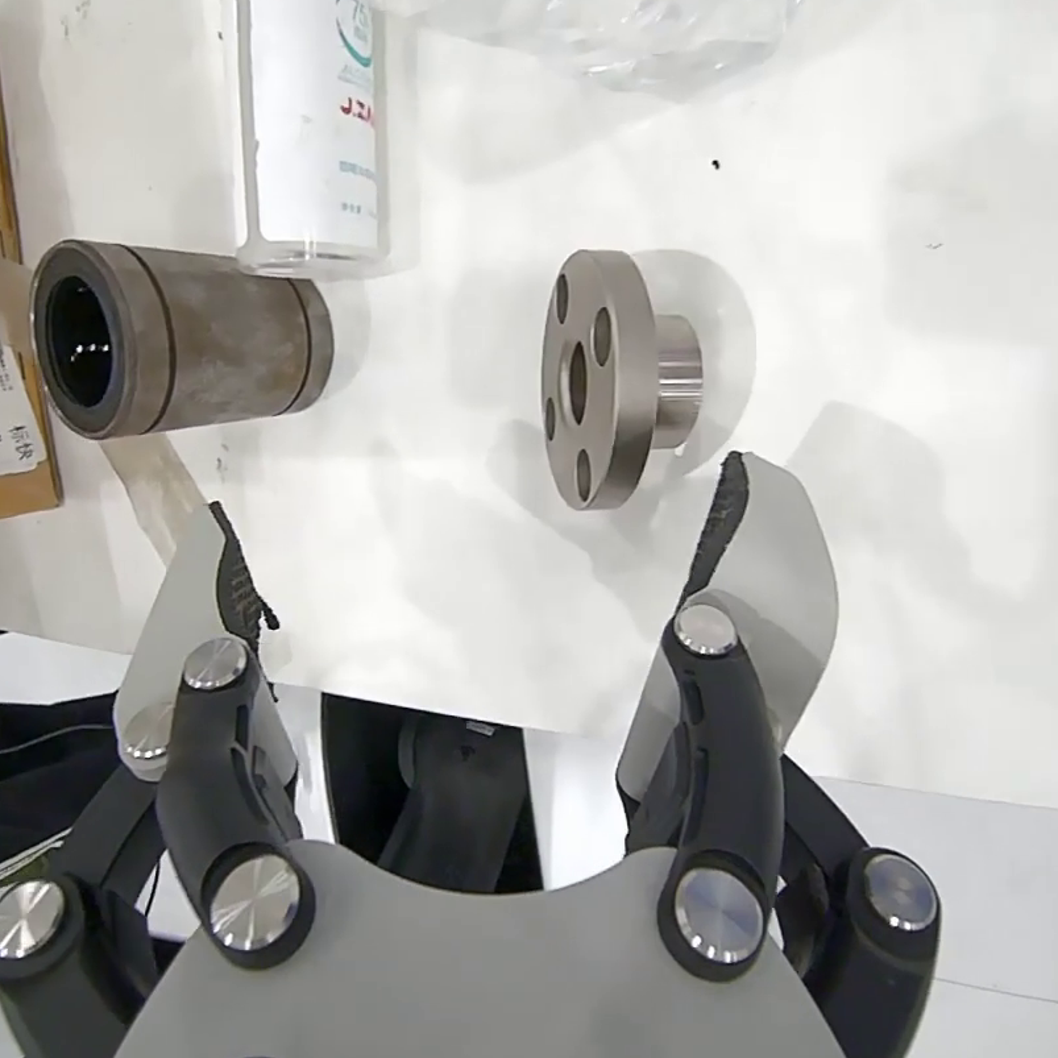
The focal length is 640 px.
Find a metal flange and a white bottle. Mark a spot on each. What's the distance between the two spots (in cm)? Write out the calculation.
Metal flange: pixel (612, 380), depth ≈ 11.8 cm
White bottle: pixel (322, 129), depth ≈ 16.2 cm
Offset across the image ≈ 9.9 cm
Depth offset = 16.2 − 11.8 = 4.4 cm
Total distance = √(offset across the image² + depth offset²) = √(9.9² + 4.4²) = 10.8 cm
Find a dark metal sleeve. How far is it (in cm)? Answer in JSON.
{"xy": [175, 334], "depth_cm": 16.2}
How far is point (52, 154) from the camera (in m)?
0.282
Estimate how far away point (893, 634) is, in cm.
14.0
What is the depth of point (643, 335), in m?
0.116
